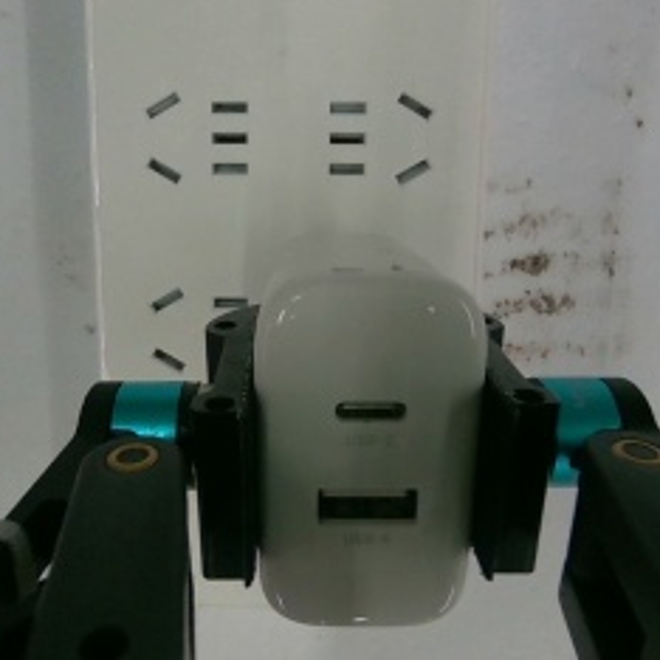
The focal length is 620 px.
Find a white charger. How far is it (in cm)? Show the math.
Location: (370, 328)
Edges: (260, 431), (475, 431)
Span in the image = 475 - 260 = 215 px
True span ≈ 2.9 cm
Distance = focal length * true span / span in the image = 620 * 2.9 / 215 = 8.4 cm
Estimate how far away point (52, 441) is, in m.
0.17
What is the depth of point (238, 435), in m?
0.08
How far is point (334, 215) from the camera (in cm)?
13.3
